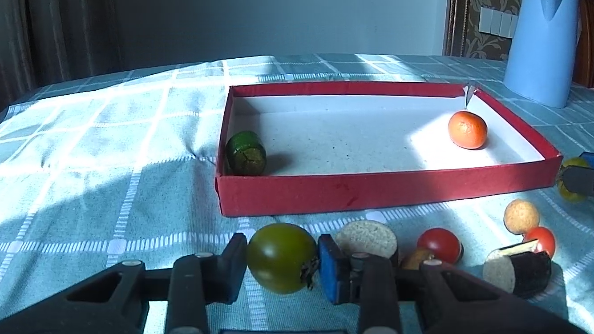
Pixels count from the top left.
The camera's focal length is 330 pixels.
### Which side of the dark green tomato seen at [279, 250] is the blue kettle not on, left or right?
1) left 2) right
1

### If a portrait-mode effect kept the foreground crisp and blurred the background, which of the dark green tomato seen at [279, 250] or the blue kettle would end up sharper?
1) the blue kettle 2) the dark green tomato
2

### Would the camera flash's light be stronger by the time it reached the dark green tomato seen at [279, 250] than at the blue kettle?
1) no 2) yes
2

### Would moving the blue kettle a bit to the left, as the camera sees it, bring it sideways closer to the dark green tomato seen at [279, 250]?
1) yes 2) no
1

